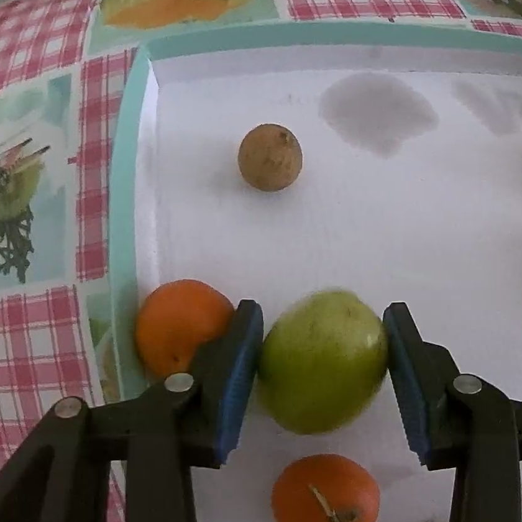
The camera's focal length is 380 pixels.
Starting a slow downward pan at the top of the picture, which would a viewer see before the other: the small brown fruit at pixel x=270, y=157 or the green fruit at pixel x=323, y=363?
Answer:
the small brown fruit
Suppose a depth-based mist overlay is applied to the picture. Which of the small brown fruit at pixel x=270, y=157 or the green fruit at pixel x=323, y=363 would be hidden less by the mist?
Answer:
the green fruit
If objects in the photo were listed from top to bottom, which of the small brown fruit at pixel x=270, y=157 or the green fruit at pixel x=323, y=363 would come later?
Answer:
the green fruit
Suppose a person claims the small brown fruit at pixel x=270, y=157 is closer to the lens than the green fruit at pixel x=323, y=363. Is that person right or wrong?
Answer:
wrong
